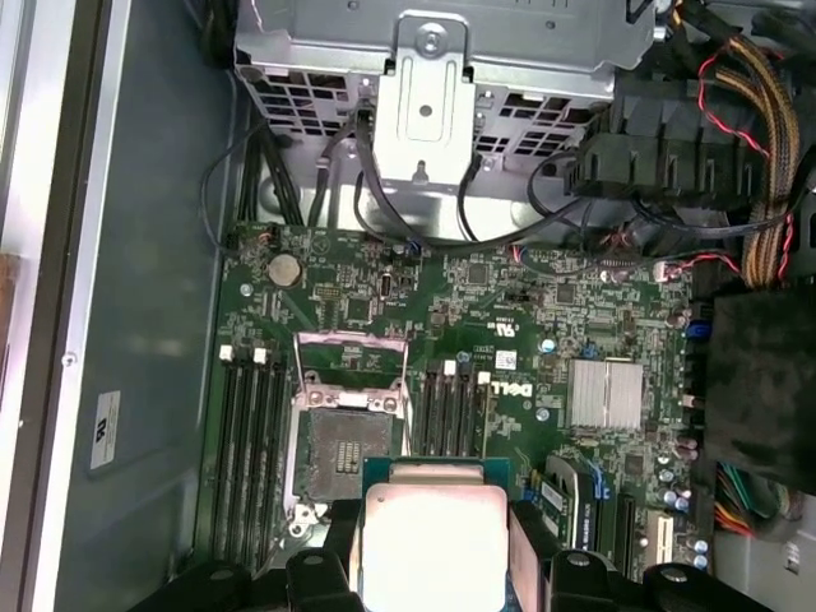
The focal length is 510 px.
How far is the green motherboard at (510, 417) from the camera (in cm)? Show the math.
Actual size ~ 29.8 cm
Endpoints: (209, 392), (676, 432)
Size in the image = sqrt((676 - 209)**2 + (432 - 392)**2) = 469 px
Distance from the camera = focal length * actual size / size in the image = 510 * 29.8 / 469 = 32.4 cm
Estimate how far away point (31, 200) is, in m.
0.34
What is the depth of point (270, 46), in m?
0.25
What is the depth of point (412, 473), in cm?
15.1
